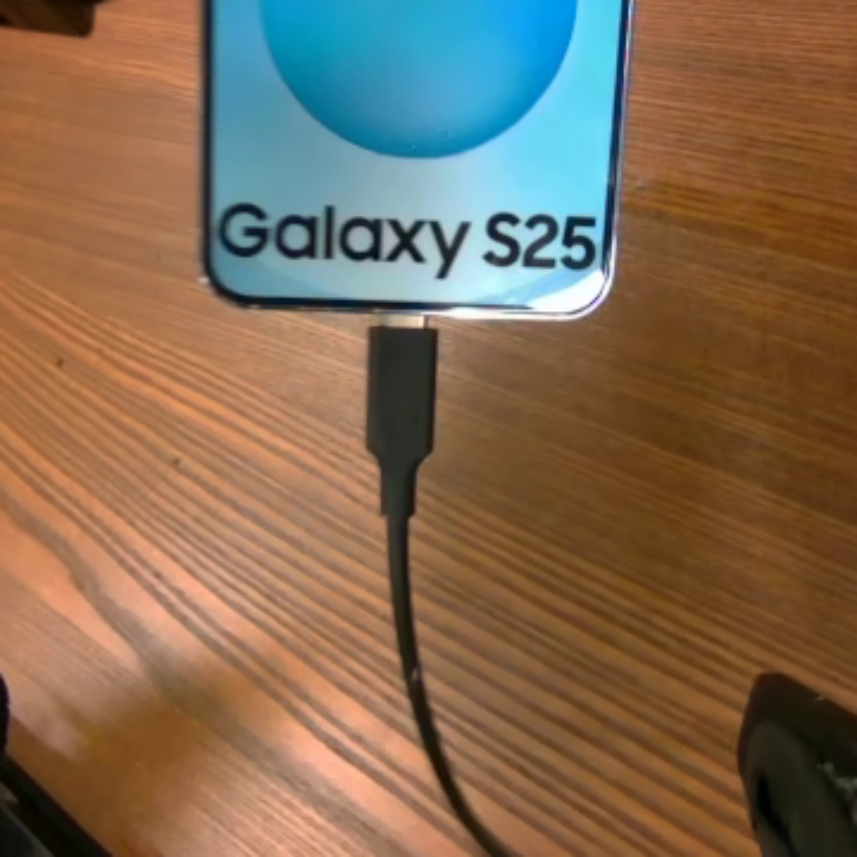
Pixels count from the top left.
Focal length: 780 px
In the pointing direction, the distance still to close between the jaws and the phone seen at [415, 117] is 0.06 m.
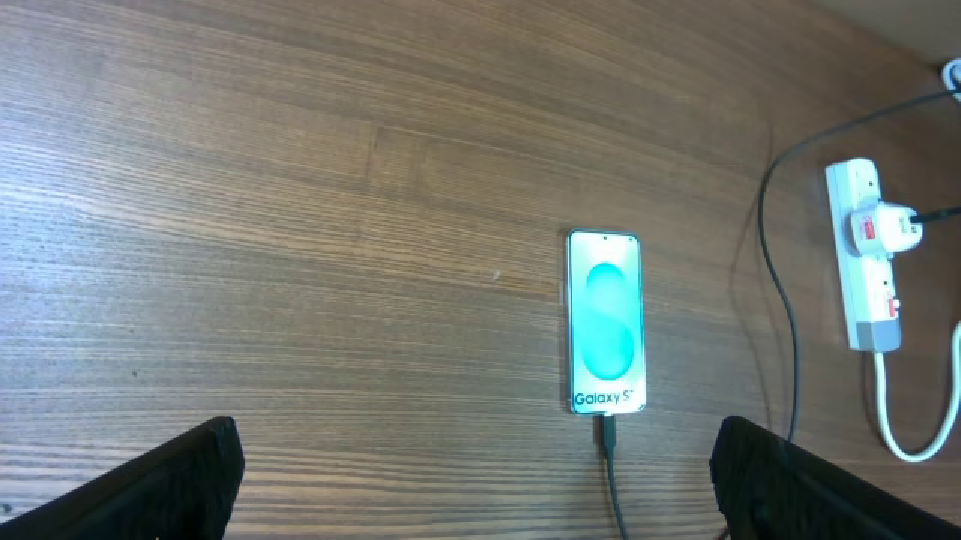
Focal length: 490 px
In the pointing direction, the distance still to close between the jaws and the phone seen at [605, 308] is 0.27 m.
